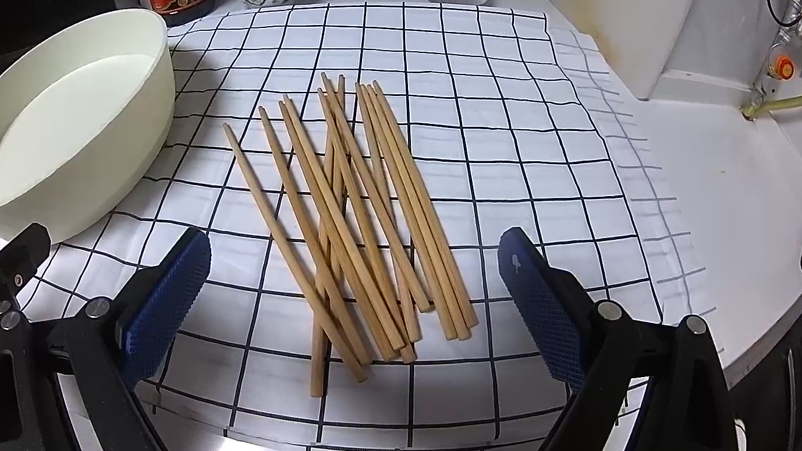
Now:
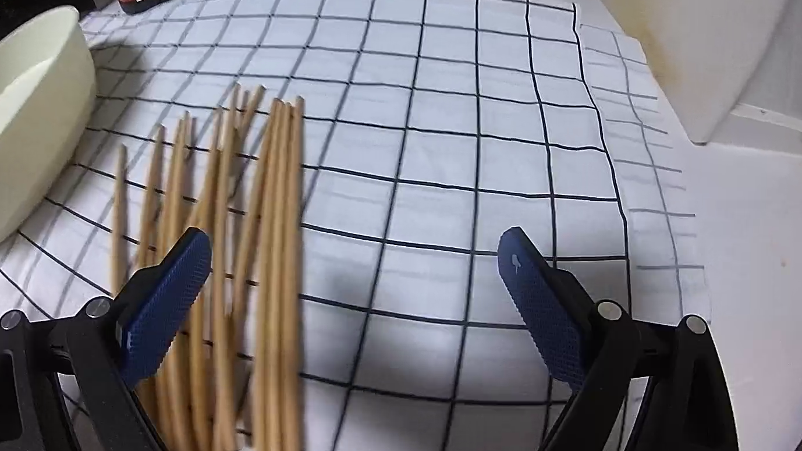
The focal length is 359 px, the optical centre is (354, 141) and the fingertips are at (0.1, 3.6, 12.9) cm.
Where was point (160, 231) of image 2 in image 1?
[303, 180]
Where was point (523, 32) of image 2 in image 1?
[512, 35]
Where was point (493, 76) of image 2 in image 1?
[499, 64]
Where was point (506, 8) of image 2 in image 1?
[498, 18]
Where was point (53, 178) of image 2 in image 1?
[153, 159]
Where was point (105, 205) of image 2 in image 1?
[226, 170]
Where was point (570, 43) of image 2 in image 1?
[545, 40]
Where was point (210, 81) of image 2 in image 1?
[288, 74]
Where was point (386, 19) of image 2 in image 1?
[416, 28]
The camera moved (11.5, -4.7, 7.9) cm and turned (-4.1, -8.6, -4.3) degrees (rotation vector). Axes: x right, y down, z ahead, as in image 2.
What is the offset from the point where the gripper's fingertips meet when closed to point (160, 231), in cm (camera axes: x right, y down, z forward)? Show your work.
In image 1: (303, 180)
Lens distortion: too large to triangulate
Estimated depth ~ 18.3 cm
Right of the camera ~ -11.3 cm
Down from the camera ~ 5.2 cm
Offset = (right, down, depth) - fingertips = (-11.3, 5.2, 18.3) - (0.1, 3.6, 12.9) = (-11.4, 1.6, 5.4) cm
Between the fingers? no
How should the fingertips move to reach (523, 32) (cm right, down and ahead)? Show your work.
In image 1: (512, 35)
Lens distortion: too large to triangulate
Estimated depth ~ 27.4 cm
Right of the camera ~ 14.5 cm
Down from the camera ~ -9.3 cm
Offset = (right, down, depth) - fingertips = (14.5, -9.3, 27.4) - (0.1, 3.6, 12.9) = (14.4, -12.9, 14.5) cm
Between the fingers? no
